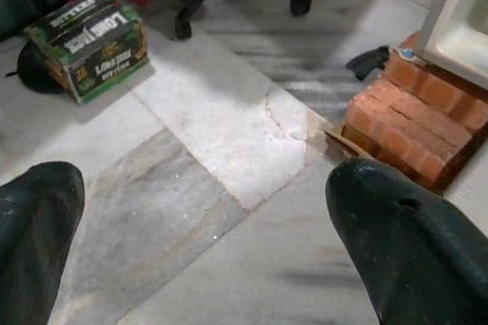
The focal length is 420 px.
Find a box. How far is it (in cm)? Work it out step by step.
Pixel: (92, 43)
Endpoints: (66, 3), (116, 83)
Size in the image = √((116 − 66)² + (83 − 3)²) = 94 px
True size ≈ 23.3 cm
Distance from the camera = focal length × true size / size in the image = 420 × 23.3 / 94 = 104.1 cm
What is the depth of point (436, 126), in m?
0.752
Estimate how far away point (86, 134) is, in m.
1.020
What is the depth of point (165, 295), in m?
0.785
